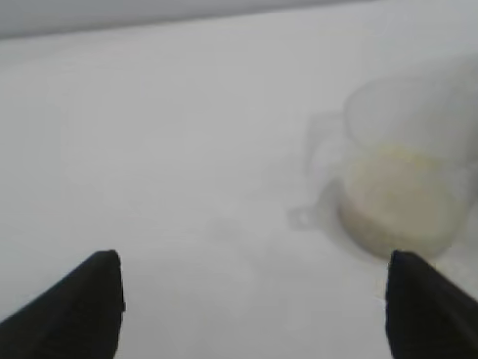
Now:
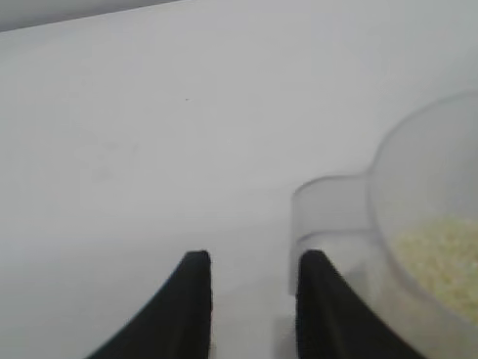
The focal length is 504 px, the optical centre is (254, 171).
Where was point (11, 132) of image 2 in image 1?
[104, 114]
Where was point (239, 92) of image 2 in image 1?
[259, 97]
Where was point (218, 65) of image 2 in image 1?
[244, 78]
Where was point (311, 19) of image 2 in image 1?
[310, 51]
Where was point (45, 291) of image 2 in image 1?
[142, 205]
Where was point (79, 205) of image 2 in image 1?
[157, 160]
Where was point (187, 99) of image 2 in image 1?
[224, 100]
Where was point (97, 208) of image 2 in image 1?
[168, 162]
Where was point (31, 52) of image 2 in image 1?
[110, 62]
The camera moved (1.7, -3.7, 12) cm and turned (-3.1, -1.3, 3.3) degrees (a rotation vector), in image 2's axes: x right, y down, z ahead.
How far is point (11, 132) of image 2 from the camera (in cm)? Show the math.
Match in image 1: (104, 114)
Lens distortion: small
Corrected for the turn = (104, 114) rotated by (3.1, 1.3, -3.3) degrees = (112, 95)
Parallax in x = 112 − 11 = 101 px
Pixels from centre = 112 − 254 = -142 px
Depth = (focal length × move right − pixels from centre × move ahead) ÷ parallax = (504 × 1.7 − (-142) × 12) ÷ 101 = (856.8 − (-1704)) ÷ 101 = 2560.8 ÷ 101 = 25.4 cm
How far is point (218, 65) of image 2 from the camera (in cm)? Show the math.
Match in image 1: (244, 78)
Lens distortion: small
Corrected for the turn = (244, 78) rotated by (3.1, 1.3, -3.3) degrees = (249, 50)
Parallax in x = 249 − 218 = 31 px
Pixels from centre = 249 − 254 = -5 px
Depth = (focal length × move right − pixels from centre × move ahead) ÷ parallax = (504 × 1.7 − (-5) × 12) ÷ 31 = (856.8 − (-60)) ÷ 31 = 916.8 ÷ 31 = 29.6 cm
